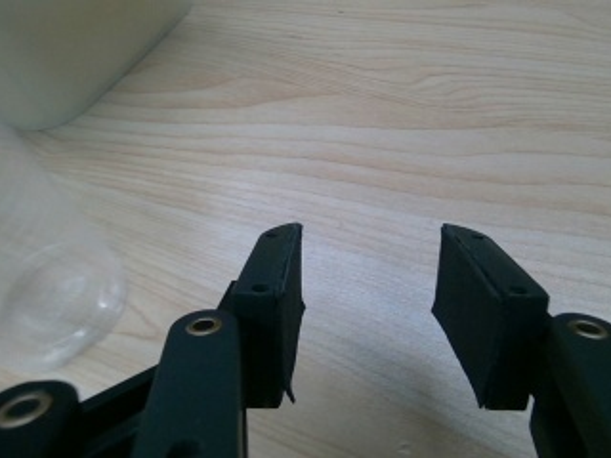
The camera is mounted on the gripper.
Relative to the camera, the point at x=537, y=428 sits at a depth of three inches.
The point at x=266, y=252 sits three inches from the camera.
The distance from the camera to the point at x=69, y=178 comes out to eight inches.
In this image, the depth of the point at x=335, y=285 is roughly six inches.
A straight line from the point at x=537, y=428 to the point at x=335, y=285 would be three inches long.
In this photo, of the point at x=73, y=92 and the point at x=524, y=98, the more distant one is the point at x=73, y=92.
